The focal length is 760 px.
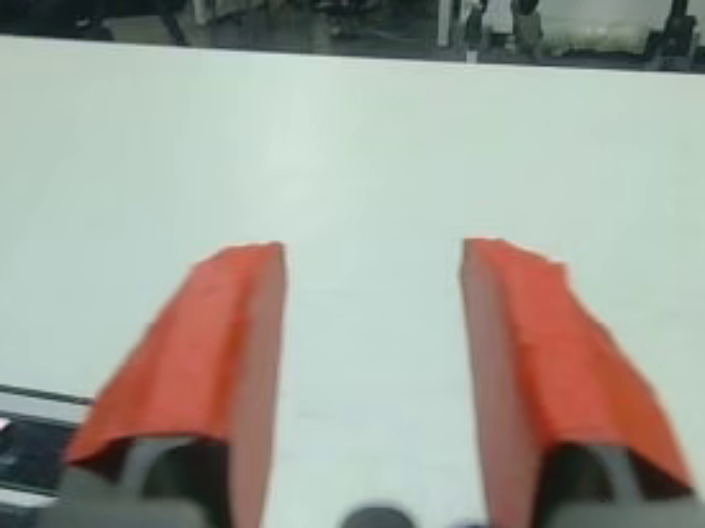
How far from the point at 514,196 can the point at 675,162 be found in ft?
0.364

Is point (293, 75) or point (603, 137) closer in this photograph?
point (603, 137)

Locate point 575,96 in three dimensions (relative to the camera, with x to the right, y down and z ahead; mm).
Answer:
(164, -123, 574)

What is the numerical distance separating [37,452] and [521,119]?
403 millimetres

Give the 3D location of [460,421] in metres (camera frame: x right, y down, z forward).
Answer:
(0.036, 0.053, 0.254)

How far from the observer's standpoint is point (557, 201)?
412 mm

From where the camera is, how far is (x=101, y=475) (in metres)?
0.071

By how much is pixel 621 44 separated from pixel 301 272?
9.800ft

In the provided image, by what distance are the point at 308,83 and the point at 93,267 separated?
1.003 feet

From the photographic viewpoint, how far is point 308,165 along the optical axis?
46.5cm

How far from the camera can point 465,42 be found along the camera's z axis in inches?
125.55

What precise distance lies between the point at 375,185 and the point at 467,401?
19.5 cm

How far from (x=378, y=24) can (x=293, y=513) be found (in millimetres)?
3515

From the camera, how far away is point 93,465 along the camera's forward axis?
72 mm

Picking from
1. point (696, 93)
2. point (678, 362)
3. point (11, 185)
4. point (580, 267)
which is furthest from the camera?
point (696, 93)

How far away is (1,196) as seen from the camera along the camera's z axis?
17.05 inches

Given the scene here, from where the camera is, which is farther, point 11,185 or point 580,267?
point 11,185

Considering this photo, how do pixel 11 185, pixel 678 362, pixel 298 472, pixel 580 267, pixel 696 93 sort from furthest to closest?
pixel 696 93
pixel 11 185
pixel 580 267
pixel 678 362
pixel 298 472

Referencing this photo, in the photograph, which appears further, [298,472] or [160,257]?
[160,257]

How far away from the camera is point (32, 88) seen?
61.3 centimetres

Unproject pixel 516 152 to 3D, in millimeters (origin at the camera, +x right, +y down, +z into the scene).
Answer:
(101, -68, 477)

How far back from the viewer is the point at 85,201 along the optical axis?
0.424m

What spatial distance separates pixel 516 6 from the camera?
2834 millimetres
